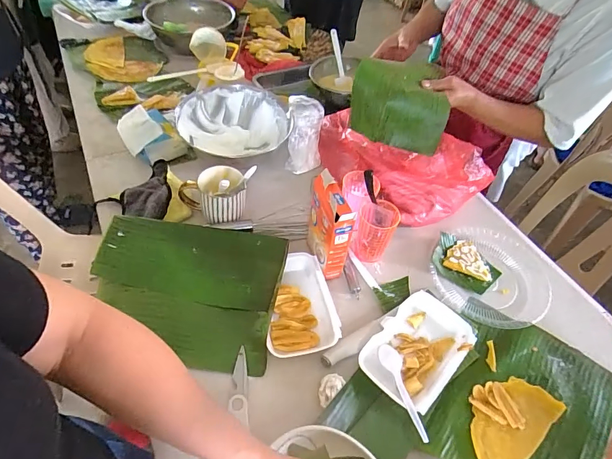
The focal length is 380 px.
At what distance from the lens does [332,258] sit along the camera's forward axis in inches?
24.95

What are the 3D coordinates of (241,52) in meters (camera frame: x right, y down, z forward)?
(-0.186, -0.510, 1.108)

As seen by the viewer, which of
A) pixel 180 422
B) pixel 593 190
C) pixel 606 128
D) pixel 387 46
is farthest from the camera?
pixel 593 190

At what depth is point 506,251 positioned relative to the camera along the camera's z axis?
28.65 inches

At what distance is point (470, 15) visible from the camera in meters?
0.75

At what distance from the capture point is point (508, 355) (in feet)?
1.94

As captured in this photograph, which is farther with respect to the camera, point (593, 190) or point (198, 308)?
point (593, 190)

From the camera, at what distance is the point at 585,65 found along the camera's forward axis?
2.214 ft

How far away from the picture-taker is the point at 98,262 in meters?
0.65

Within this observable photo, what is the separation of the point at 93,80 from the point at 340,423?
1007mm

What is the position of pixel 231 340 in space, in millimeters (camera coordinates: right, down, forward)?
(-114, 170, 588)

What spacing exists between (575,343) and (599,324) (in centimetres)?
6.6

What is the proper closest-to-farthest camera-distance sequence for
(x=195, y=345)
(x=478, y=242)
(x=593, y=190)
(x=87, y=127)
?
(x=195, y=345) < (x=478, y=242) < (x=87, y=127) < (x=593, y=190)

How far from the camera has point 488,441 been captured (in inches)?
20.11

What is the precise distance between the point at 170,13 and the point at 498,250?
3.497 ft

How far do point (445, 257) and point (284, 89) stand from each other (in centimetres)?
64.1

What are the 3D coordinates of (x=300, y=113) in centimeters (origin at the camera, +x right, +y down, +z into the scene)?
(-1.2, -25.1, 82.9)

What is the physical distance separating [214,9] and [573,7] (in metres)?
0.91

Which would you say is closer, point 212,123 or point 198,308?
point 198,308

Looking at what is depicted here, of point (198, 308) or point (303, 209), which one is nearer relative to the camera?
point (198, 308)

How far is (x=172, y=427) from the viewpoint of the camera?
0.34 meters

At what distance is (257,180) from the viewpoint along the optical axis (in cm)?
82.9

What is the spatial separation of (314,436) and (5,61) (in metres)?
1.15
